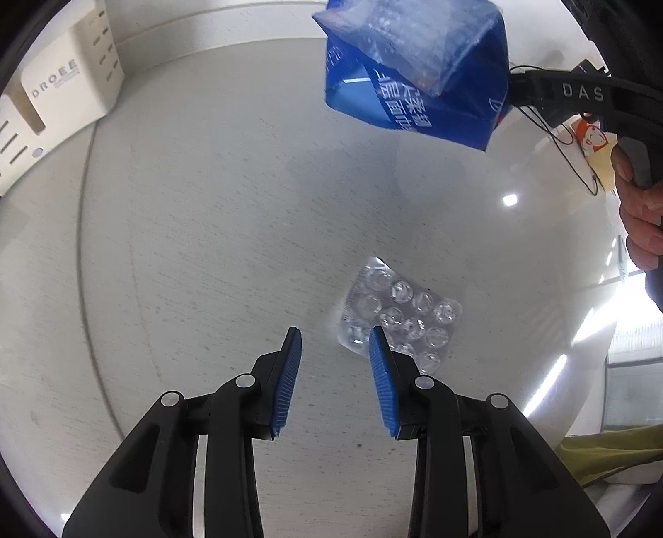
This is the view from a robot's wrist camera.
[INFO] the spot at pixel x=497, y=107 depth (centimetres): 7.6
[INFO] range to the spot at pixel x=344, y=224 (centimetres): 15.1
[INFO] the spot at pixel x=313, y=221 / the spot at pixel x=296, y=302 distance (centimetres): 4.9
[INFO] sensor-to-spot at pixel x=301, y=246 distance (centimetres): 14.1
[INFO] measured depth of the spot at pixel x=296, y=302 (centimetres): 13.3
